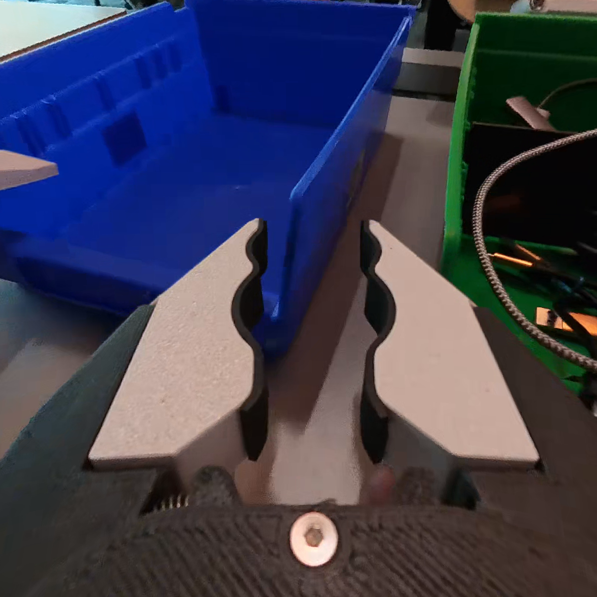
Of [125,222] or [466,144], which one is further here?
[125,222]

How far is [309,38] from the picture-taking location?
33.4cm

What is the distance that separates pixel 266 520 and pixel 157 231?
25.6cm

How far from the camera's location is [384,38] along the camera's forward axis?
1.024ft

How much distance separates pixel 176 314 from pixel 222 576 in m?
0.054

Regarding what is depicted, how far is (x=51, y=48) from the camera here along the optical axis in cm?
24.7

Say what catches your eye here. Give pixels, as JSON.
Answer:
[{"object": "blue bin", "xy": [327, 143]}, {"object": "green bin", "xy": [466, 143]}, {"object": "table", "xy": [358, 299]}, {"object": "braided cables", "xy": [523, 322]}]

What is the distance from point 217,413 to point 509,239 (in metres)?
0.238

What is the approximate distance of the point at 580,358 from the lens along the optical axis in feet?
0.422

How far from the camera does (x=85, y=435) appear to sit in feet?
0.228

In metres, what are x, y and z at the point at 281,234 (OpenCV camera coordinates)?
(-0.011, -0.046, 0.274)

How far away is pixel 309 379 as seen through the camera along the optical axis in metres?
0.203

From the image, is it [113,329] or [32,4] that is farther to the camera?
[32,4]

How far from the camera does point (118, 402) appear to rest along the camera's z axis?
74mm

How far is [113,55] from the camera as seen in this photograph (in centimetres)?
28.9

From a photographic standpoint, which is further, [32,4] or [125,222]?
[32,4]

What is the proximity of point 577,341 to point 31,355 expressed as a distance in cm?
28.3

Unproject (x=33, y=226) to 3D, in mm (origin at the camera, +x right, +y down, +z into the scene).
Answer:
(-171, -48, 263)
